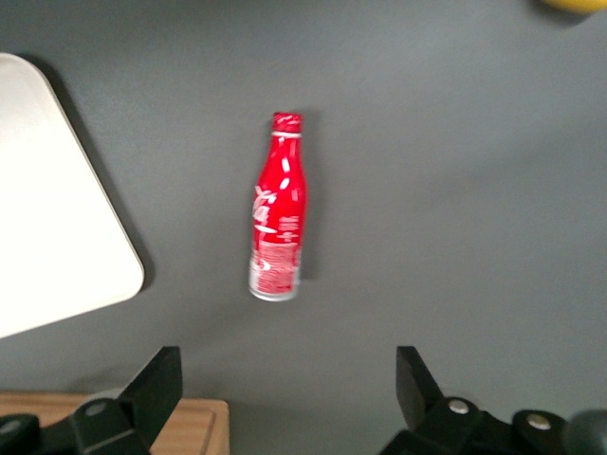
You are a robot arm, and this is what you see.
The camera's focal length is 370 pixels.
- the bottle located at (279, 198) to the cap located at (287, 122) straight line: 6.8 cm
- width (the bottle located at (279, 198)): 4.8 cm
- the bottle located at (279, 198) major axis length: 18.1 cm
